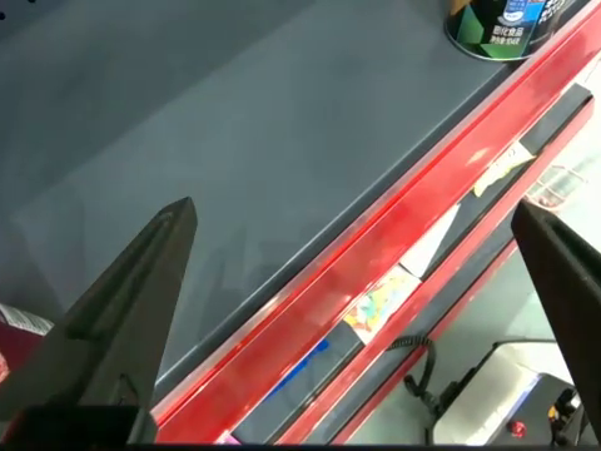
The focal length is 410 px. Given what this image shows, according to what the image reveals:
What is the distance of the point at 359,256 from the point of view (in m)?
0.210

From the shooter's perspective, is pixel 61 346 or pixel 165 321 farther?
pixel 165 321

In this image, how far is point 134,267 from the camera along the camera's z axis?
0.097 meters

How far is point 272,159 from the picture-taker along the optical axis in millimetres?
235

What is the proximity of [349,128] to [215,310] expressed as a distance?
0.412 feet

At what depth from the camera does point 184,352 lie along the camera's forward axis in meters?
0.188

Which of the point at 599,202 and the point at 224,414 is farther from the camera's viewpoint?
the point at 599,202

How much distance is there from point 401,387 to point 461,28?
3.115 feet

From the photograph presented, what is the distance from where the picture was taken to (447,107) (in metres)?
0.235

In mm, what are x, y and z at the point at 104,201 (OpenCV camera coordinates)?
(-109, -13, 236)

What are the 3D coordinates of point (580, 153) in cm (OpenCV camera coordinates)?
(84.4, -21.7, 118.0)

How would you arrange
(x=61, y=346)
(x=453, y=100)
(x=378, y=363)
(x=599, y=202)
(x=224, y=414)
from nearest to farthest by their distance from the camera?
1. (x=61, y=346)
2. (x=224, y=414)
3. (x=453, y=100)
4. (x=378, y=363)
5. (x=599, y=202)

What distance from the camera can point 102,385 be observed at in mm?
73

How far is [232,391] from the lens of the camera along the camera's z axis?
193 millimetres

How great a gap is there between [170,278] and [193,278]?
0.100 meters

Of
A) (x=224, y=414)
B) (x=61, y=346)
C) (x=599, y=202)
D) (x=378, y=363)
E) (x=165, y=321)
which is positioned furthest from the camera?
(x=599, y=202)

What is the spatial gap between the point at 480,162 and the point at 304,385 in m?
0.410

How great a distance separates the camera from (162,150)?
0.819ft

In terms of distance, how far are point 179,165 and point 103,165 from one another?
47mm

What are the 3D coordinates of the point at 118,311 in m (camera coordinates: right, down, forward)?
(-0.037, 0.018, 0.086)

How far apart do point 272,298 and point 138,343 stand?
0.109m

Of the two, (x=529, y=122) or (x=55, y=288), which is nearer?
(x=55, y=288)

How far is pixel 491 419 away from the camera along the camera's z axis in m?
0.806
